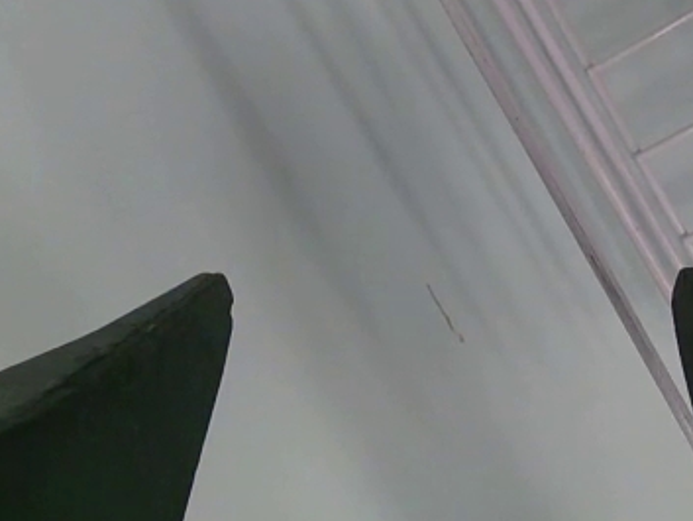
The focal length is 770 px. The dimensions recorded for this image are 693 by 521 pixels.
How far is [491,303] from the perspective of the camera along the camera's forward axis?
0.918 feet

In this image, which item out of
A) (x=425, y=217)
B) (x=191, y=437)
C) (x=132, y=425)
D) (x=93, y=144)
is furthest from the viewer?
(x=93, y=144)

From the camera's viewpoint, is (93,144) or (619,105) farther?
(93,144)

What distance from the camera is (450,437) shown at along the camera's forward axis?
0.30 metres

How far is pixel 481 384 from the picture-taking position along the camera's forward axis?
290 millimetres

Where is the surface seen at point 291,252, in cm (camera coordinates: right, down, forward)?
(-2.0, -0.3, 30.1)

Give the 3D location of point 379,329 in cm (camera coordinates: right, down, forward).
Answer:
(1.3, 2.6, 29.7)

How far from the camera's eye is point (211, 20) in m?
0.29

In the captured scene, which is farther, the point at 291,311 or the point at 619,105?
the point at 291,311

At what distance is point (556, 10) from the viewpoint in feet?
0.80

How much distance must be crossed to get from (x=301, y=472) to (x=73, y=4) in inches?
8.07

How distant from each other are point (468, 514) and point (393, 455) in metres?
0.04

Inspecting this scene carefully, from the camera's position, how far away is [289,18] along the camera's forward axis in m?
0.28

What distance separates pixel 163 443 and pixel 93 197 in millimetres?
221

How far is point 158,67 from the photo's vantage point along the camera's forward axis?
11.79 inches

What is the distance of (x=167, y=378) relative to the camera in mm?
124

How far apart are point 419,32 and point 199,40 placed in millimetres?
85

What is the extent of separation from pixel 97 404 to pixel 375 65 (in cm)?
19.4

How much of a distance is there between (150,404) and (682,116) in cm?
19.7

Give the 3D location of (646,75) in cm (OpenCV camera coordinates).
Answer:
(9.9, -6.1, 24.0)

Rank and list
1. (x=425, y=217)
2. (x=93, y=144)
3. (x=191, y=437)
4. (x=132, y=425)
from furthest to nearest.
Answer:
(x=93, y=144), (x=425, y=217), (x=191, y=437), (x=132, y=425)

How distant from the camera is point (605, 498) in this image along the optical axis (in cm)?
28.6
